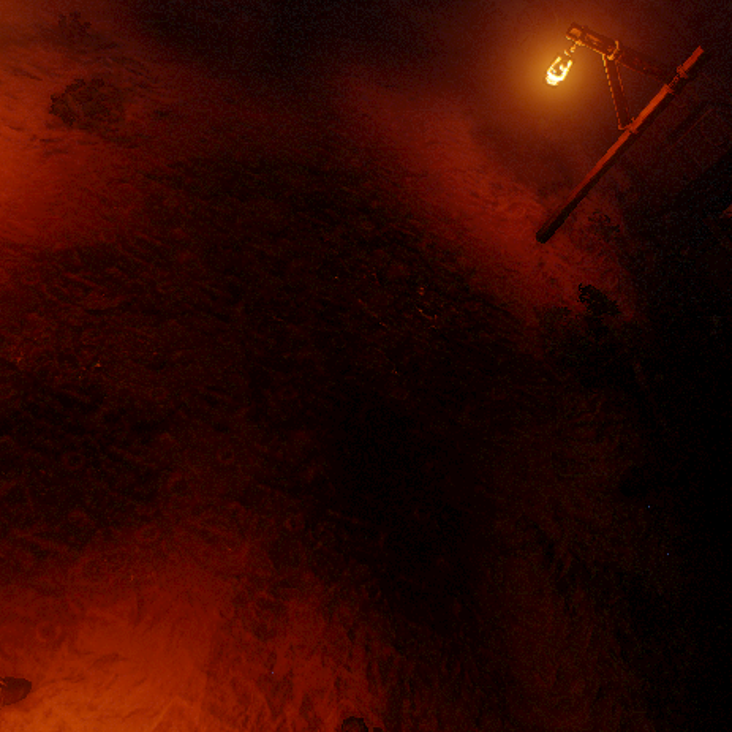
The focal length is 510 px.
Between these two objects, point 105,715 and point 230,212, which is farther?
point 230,212

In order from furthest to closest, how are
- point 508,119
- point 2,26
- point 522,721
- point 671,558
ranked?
point 508,119
point 2,26
point 671,558
point 522,721

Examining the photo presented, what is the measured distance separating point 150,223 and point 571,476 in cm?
622

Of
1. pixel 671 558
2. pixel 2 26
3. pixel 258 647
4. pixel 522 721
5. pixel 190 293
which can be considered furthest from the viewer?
pixel 2 26

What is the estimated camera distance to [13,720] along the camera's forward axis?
3.90m

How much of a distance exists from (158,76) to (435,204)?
492cm

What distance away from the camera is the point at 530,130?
10.4 metres

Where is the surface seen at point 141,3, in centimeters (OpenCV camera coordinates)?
(-401, -647, 841)

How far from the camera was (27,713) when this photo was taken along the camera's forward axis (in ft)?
12.9

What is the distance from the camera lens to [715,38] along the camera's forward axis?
35.6ft

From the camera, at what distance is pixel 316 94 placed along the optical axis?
8729mm

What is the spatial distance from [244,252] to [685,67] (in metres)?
5.97

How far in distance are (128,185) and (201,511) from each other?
14.3 ft

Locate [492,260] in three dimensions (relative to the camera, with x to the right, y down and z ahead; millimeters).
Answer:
(2014, -1728, 8045)

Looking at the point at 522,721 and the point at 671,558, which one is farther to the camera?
the point at 671,558

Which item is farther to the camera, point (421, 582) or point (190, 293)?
point (190, 293)

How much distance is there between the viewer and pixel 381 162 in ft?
27.4

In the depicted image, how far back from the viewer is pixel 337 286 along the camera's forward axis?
678 cm

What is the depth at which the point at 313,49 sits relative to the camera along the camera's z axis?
9.39m

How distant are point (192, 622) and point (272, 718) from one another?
3.35ft

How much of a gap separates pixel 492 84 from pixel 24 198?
31.3 ft

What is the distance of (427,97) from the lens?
9.81 m

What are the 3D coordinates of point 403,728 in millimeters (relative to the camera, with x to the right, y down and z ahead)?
(322, 3145, 4728)
